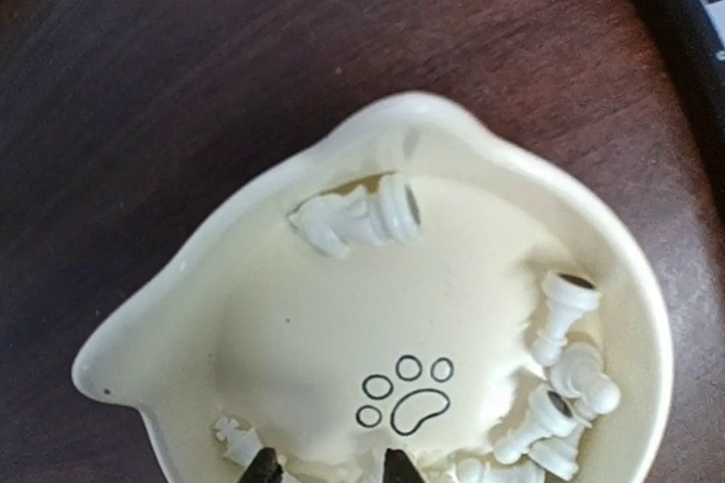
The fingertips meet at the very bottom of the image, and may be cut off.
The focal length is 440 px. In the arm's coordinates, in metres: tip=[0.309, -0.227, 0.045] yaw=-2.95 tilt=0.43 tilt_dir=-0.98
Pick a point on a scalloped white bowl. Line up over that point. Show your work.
Scalloped white bowl: at (259, 330)
Spot straight below the gripper: (347, 427)
Error right in the image ≈ -0.024 m
Error up in the image ≈ 0.028 m
Image right, in the arm's axes = (cos(yaw), sin(yaw)) = (cos(-2.95), sin(-2.95)) = (-0.982, -0.190)
Image up, in the arm's axes = (-sin(yaw), cos(yaw)) = (0.190, -0.982)
Move = error right * image right + error up * image up = -0.024 * (-0.982, -0.190) + 0.028 * (0.190, -0.982) = (0.029, -0.023) m
Goal = tip + move = (0.309, -0.227) + (0.029, -0.023) = (0.338, -0.250) m
Length of the move = sqrt(0.029^2 + (-0.023)^2) = 0.037 m
Lined up before moving (within 0.02 m)? 0.037 >= 0.02, so no
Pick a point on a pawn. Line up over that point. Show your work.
Pawn: at (572, 294)
Spot straight below the gripper: (347, 427)
Error right in the image ≈ 0.056 m
Error up in the image ≈ 0.040 m
Image right, in the arm's axes = (cos(yaw), sin(yaw)) = (cos(-2.95), sin(-2.95)) = (-0.982, -0.190)
Image up, in the arm's axes = (-sin(yaw), cos(yaw)) = (0.190, -0.982)
Move = error right * image right + error up * image up = 0.056 * (-0.982, -0.190) + 0.040 * (0.190, -0.982) = (-0.047, -0.050) m
Goal = tip + move = (0.309, -0.227) + (-0.047, -0.050) = (0.262, -0.277) m
Length of the move = sqrt((-0.047)^2 + (-0.050)^2) = 0.069 m
Lined up before moving (within 0.02 m)? 0.069 >= 0.02, so no
